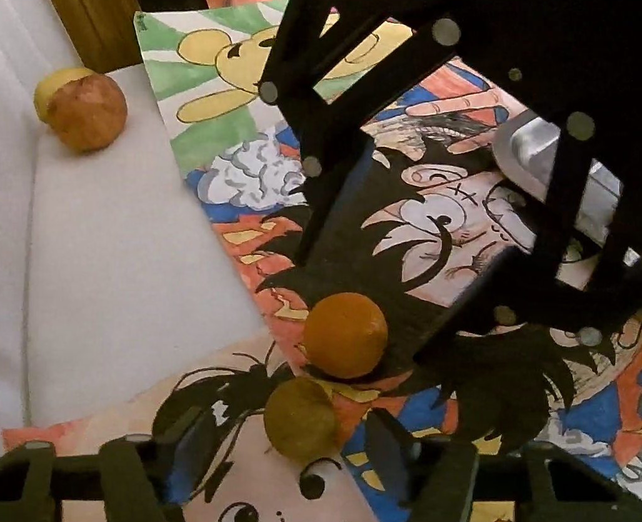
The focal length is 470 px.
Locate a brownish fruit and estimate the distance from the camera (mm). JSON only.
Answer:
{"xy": [86, 115], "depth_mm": 306}

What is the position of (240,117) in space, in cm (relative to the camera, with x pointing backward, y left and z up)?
(-31.9, 5.6, 10.4)

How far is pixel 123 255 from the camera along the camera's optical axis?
0.249 meters

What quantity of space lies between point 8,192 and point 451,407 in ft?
0.977

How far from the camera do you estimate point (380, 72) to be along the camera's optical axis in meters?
0.116

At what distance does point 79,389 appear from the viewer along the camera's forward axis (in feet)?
0.635

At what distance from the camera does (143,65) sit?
393 mm

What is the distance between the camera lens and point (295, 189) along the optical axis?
0.258m

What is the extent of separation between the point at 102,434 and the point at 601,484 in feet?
0.610

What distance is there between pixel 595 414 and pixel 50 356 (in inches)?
10.06

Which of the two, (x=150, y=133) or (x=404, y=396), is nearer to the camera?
(x=404, y=396)

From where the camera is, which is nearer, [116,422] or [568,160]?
[568,160]

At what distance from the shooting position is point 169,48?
0.389m

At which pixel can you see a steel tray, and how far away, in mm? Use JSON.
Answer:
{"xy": [526, 146], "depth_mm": 247}

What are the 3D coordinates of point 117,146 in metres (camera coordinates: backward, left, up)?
(-0.330, 0.156, 0.092)

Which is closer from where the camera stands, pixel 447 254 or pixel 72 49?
pixel 447 254

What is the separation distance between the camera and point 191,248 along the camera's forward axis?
0.795 feet

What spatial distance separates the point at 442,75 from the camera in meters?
0.289

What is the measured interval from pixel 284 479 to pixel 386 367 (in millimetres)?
60

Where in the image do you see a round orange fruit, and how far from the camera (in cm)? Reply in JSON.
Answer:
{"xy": [346, 334], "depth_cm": 17.1}

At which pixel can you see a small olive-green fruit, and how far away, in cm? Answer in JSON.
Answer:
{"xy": [300, 418], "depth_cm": 15.1}
